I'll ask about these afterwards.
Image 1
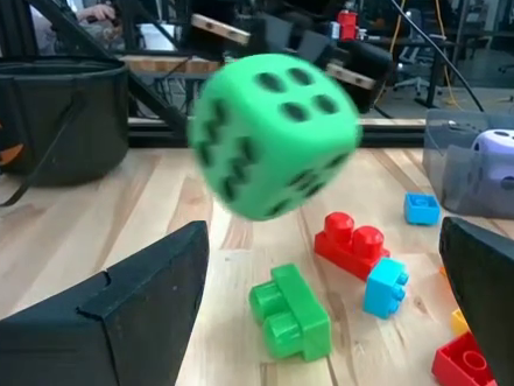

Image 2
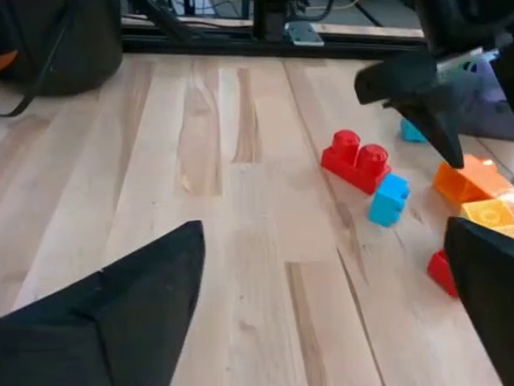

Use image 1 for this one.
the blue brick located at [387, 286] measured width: 3 cm
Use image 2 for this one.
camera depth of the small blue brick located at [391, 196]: 32 cm
